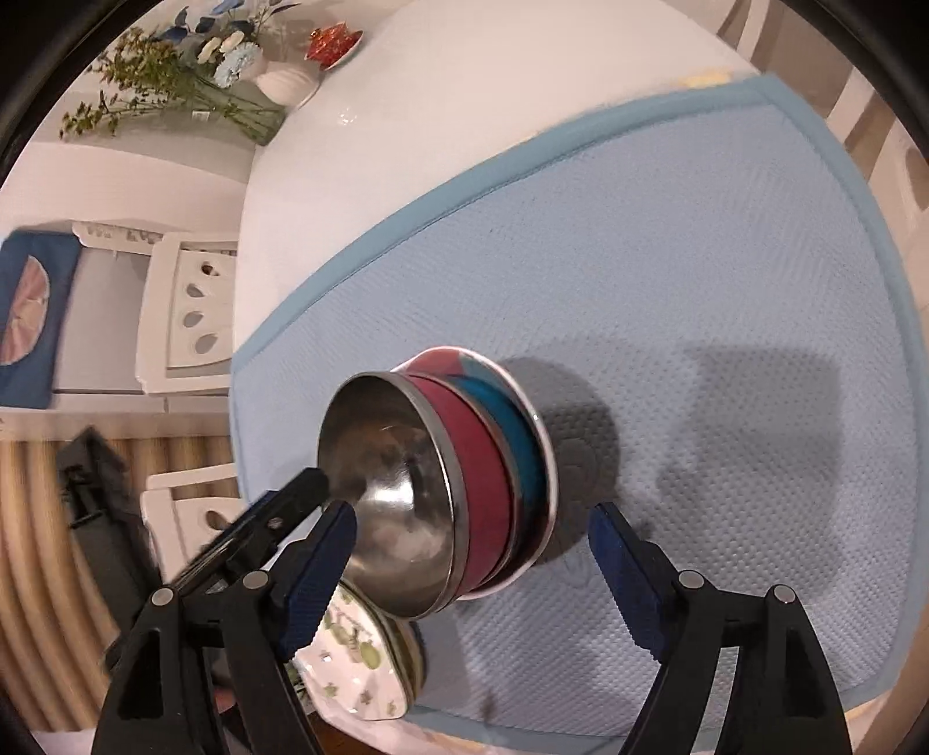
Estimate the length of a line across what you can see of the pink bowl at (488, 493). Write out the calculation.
Real size ≈ 7.7 cm
Edge pixels: (447, 388), (490, 573)
Size in pixels = √((490 - 447)² + (573 - 388)²) = 190 px
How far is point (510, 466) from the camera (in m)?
0.13
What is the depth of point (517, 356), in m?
0.20
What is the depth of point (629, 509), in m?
0.16
